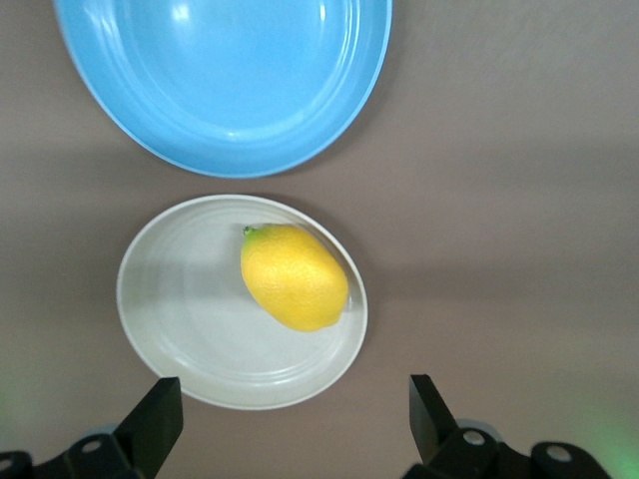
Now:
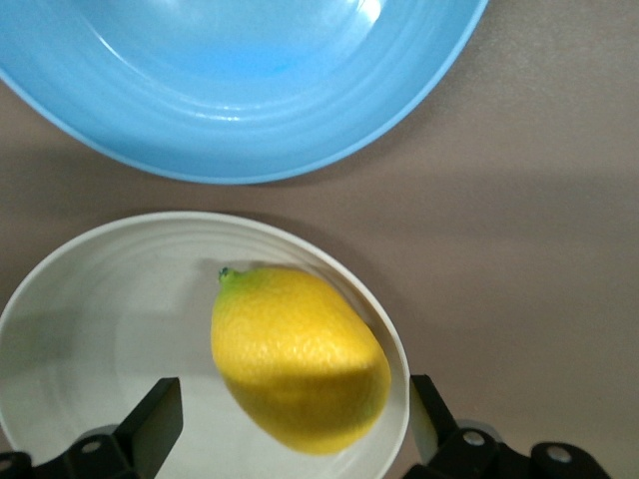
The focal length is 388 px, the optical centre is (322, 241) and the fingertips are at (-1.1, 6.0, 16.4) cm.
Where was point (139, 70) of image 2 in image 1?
[183, 109]
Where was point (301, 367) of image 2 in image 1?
[290, 277]
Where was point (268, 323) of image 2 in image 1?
[271, 254]
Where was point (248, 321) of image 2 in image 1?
[260, 254]
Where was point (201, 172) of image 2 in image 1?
[229, 170]
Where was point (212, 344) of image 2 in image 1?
[242, 271]
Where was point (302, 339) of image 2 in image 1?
[289, 262]
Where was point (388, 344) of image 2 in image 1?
[348, 269]
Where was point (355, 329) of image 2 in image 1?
[321, 256]
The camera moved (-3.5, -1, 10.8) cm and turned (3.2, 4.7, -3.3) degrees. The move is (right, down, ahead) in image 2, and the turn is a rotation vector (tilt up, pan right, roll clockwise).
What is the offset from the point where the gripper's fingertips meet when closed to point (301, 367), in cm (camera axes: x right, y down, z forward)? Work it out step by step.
In image 1: (290, 277)
Lens distortion: small
With the camera's turn undone = (290, 277) rotated by (-3.2, -4.7, 3.3) degrees = (255, 297)
Parallax in y = 297 - 367 = -70 px
Pixels from centre = 297 - 241 = 56 px
Depth = (focal length * move down - pixels from centre * move ahead) / parallax = (388 * (-1) - 56 * 10.8) / (-70) = (-388 - 604.8) / (-70) = -992.8 / (-70) = 14.2 cm
Right of the camera = (x - centre x) * depth / focal length = (301 - 322) * 14.2 / 388 = -0.8 cm
Down from the camera = (y - centre y) * depth / focal length = (367 - 241) * 14.2 / 388 = 4.6 cm
From the fingertips = (right, down, depth) - fingertips = (-0.8, 4.6, 14.2) - (-1.1, 6.0, 16.4) = (0.3, -1.4, -2.2) cm
If I closed now, would that point be between the fingertips? maybe
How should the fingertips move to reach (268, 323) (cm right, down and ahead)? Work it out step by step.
In image 1: (271, 254)
Lens distortion: small
With the camera's turn undone = (271, 254) rotated by (-3.2, -4.7, 3.3) degrees = (237, 272)
Parallax in y = 272 - 323 = -51 px
Pixels from centre = 272 - 241 = 31 px
Depth = (focal length * move down - pixels from centre * move ahead) / parallax = (388 * (-1) - 31 * 10.8) / (-51) = (-388 - 334.8) / (-51) = -722.8 / (-51) = 14.2 cm
Right of the camera = (x - centre x) * depth / focal length = (268 - 322) * 14.2 / 388 = -2.0 cm
Down from the camera = (y - centre y) * depth / focal length = (323 - 241) * 14.2 / 388 = 3.0 cm
From the fingertips = (right, down, depth) - fingertips = (-2.0, 3.0, 14.2) - (-1.1, 6.0, 16.4) = (-0.9, -3.0, -2.2) cm
If I closed now, would that point be between the fingertips? no
